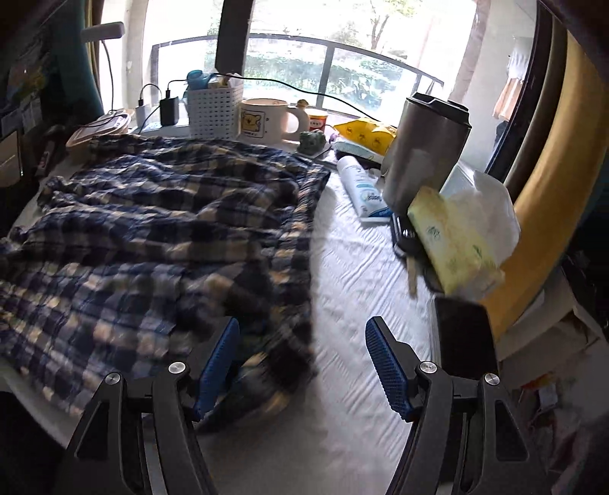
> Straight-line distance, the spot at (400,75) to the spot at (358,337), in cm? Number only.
212
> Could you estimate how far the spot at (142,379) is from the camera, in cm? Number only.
7
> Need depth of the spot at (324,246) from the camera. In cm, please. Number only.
23
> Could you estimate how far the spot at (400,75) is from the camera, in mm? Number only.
1356
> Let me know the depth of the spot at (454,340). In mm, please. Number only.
154
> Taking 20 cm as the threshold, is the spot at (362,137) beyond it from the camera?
yes
